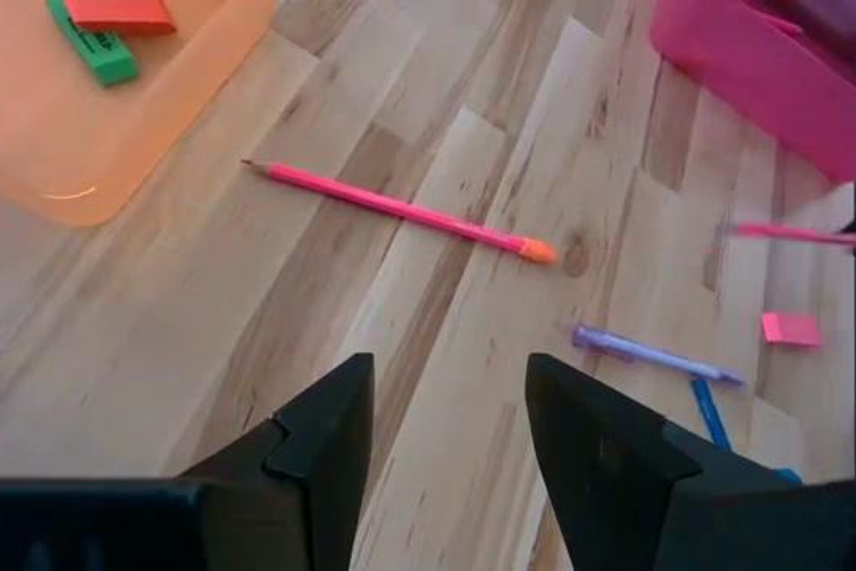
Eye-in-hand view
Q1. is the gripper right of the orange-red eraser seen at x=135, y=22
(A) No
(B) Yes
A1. (B) Yes

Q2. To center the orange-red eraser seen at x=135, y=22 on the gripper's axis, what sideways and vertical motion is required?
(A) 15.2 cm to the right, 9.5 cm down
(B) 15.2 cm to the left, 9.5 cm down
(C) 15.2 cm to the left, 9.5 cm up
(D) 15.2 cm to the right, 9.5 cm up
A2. (C) 15.2 cm to the left, 9.5 cm up

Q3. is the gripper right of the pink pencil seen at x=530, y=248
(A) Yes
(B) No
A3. (B) No

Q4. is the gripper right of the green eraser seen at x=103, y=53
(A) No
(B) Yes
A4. (B) Yes

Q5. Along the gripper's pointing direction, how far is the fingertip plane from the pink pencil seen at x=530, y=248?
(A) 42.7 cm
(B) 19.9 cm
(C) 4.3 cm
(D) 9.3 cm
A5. (B) 19.9 cm

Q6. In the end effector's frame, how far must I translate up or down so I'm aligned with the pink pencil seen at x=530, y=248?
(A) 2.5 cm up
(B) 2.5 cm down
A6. (B) 2.5 cm down

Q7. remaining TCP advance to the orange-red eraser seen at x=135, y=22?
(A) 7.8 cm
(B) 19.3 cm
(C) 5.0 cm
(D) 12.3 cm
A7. (B) 19.3 cm

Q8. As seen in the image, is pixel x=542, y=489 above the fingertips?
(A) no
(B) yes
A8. (A) no

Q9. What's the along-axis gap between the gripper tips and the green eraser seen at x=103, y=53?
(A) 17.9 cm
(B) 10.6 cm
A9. (A) 17.9 cm

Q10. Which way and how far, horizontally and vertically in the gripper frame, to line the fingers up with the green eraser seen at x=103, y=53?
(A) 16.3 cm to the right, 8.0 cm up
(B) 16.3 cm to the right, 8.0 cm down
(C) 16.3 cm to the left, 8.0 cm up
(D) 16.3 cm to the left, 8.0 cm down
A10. (C) 16.3 cm to the left, 8.0 cm up

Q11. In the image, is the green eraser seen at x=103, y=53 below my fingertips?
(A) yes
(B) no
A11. (B) no

